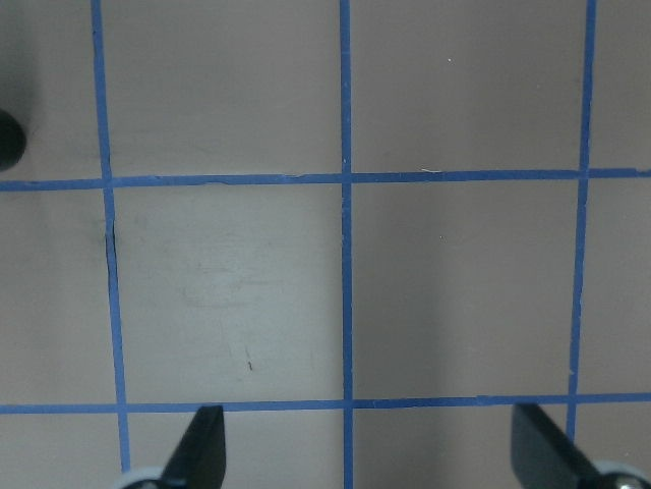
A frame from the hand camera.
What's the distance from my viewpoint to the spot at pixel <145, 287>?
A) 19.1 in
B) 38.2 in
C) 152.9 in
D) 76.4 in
A

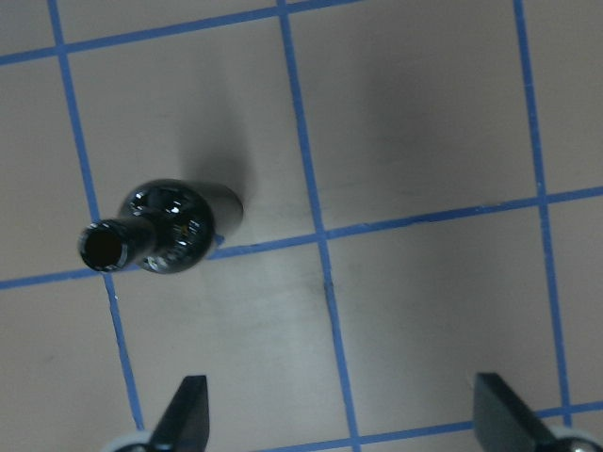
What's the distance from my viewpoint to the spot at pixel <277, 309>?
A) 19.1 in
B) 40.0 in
A

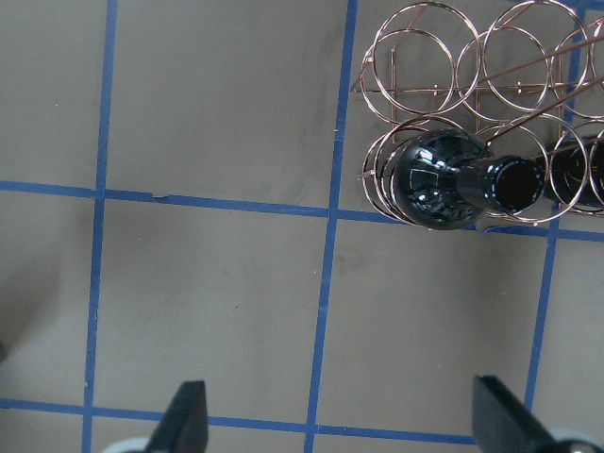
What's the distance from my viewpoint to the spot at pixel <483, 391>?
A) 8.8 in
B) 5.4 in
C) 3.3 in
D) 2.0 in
B

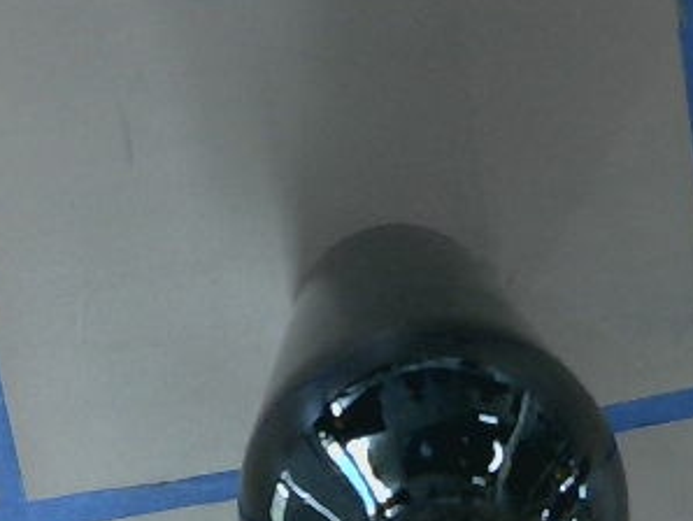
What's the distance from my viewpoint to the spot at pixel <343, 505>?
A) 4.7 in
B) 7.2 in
B

